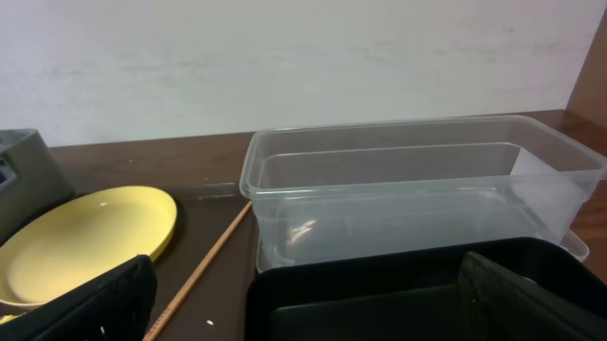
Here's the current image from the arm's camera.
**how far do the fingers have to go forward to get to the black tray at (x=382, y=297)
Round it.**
Estimated 13 cm.

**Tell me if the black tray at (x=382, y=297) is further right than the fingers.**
yes

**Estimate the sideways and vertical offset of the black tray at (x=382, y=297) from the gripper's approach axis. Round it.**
It's 7 cm to the right and 14 cm down in the gripper's frame.

